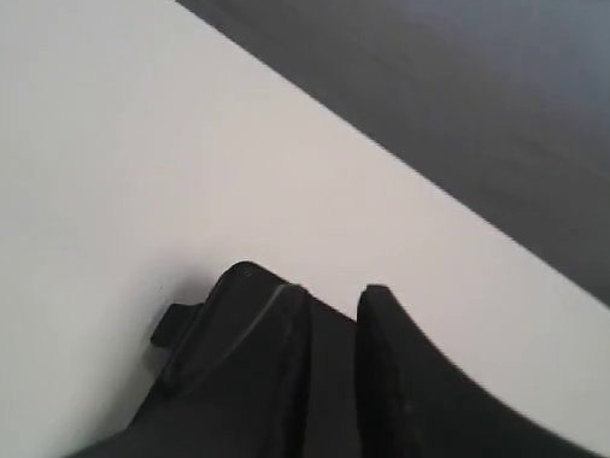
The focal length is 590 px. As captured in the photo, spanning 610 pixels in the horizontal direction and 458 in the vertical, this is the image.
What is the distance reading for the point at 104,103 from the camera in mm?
439

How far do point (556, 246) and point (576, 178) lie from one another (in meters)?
0.142

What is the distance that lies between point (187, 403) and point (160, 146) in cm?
38.3

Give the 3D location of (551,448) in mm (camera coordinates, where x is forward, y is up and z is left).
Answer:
(62, -23, -25)

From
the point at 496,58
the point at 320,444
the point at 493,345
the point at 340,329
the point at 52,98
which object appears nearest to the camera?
the point at 320,444

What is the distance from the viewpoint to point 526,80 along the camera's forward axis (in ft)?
2.324

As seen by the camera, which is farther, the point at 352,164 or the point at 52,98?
the point at 352,164

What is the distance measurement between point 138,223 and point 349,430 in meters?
0.191

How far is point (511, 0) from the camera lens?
2.112ft

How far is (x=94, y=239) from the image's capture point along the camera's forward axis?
1.277 feet

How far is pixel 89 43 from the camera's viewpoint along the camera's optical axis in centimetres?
45.8

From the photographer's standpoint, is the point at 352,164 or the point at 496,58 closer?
the point at 352,164

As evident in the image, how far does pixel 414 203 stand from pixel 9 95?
12.28 inches

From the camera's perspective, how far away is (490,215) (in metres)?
0.902

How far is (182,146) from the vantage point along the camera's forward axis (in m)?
0.444

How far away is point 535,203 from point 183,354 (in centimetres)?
66.0

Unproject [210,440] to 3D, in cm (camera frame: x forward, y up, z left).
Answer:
(6.4, -2.2, 1.0)

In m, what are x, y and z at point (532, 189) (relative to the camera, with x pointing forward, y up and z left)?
(0.828, 0.055, -0.321)

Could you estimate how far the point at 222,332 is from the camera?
33.1cm

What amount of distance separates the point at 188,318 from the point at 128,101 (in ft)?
0.600

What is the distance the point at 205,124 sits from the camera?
0.460 m

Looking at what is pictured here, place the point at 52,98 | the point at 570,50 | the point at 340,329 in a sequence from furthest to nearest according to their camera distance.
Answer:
the point at 570,50, the point at 52,98, the point at 340,329

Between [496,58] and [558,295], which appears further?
[496,58]
